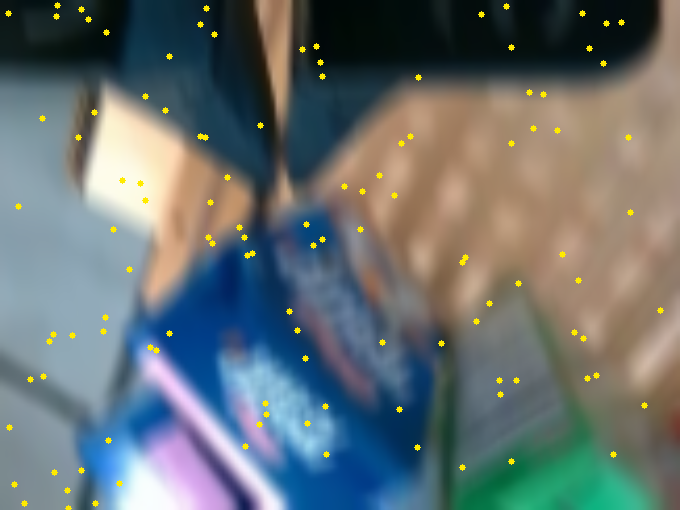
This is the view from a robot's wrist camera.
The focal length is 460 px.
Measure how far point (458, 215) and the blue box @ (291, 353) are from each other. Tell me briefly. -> Just about 0.122m.
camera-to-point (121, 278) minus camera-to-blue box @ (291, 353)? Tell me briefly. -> Just about 1.423m.
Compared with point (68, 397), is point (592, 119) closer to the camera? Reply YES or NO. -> YES.
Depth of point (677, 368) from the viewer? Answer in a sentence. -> The depth is 0.200m.
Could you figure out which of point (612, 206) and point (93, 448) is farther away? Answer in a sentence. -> Point (612, 206) sits farther back.
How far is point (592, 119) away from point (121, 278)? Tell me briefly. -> Estimated: 1.596m.
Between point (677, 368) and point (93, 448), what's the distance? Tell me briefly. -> roughly 0.225m
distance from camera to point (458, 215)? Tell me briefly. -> Maybe 0.205m.
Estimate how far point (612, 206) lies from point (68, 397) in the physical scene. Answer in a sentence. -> I'd say 2.023m.
